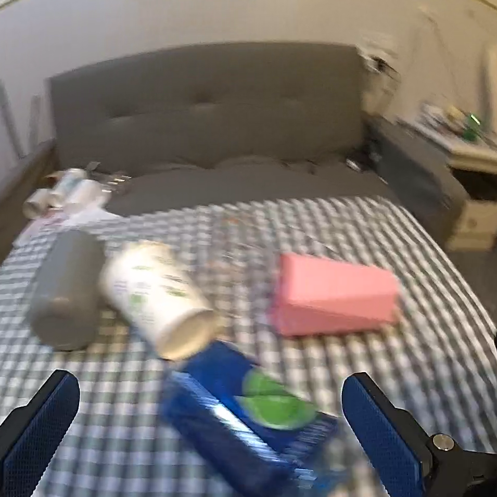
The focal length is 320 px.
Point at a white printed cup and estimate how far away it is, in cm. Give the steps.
Pixel: (156, 306)
Edges: (129, 322), (190, 277)
Apparent size = √((190 - 129)² + (322 - 277)²) = 76 px
Physical size ≈ 6.0 cm
Distance = focal length · physical size / apparent size = 320 · 6.0 / 76 = 25.3 cm
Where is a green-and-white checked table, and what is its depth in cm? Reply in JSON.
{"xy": [128, 488], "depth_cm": 17.7}
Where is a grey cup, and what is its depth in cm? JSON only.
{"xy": [67, 288], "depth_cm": 24.5}
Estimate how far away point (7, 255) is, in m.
0.821
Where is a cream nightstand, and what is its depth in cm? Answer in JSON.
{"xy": [476, 186], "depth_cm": 93.8}
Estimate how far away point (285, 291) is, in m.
0.233
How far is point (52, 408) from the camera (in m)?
0.083
